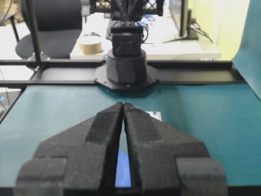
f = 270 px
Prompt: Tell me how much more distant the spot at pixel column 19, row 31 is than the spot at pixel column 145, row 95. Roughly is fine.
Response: around 211 cm

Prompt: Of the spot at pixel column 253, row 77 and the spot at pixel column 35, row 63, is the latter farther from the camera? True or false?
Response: true

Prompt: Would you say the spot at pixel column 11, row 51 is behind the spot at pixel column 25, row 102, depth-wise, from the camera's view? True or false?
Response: true

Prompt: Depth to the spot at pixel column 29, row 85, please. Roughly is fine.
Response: around 75 cm

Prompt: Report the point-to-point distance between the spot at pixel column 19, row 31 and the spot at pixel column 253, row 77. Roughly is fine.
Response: around 265 cm

